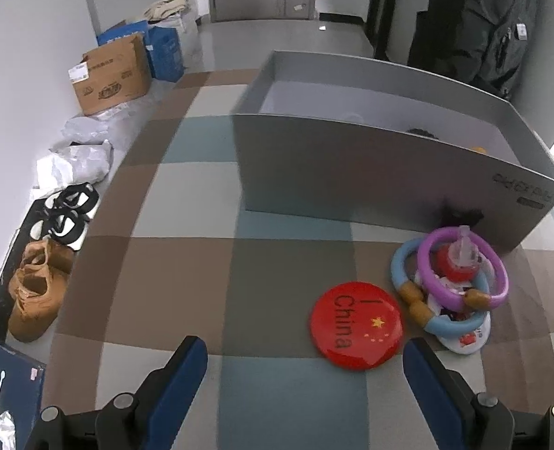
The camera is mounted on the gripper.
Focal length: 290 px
The real-world distance between point 358,344 and the grey box at 398,173 is approximately 0.080 m.
The real-world distance between point 140,125 and the red round badge at 357,318 is approximately 0.982 m.
The real-world distance between point 273,434 and point 426,53 is approximately 0.641 m.
The real-world distance between point 334,250 and point 326,365 is approximately 0.060 m.
The red round badge at 357,318 sits 0.119 m from the camera.
The grey box at 398,173 has a depth from the camera of 0.126 m.
From the look of it, point 426,53 is 0.451 m from the camera.
How much farther point 334,250 is than point 358,344 from the camera: 0.038 m.
